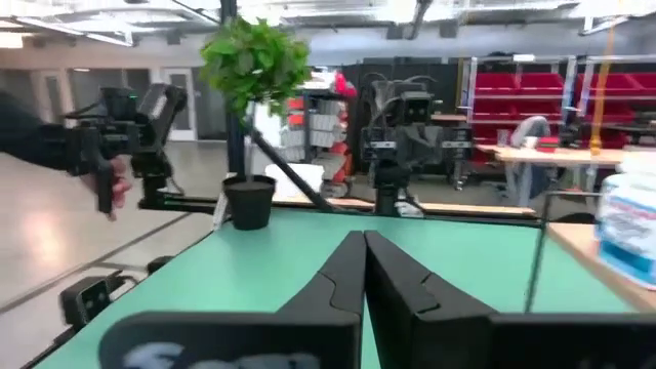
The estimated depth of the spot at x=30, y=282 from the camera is 209 cm.
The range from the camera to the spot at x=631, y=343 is 3 cm.
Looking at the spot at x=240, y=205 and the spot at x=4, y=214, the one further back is the spot at x=4, y=214.
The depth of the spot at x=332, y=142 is 292 cm.
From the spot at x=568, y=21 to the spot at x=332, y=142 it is 361 cm.
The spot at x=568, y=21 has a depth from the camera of 410 cm.
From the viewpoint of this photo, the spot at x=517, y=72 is 388 cm away.
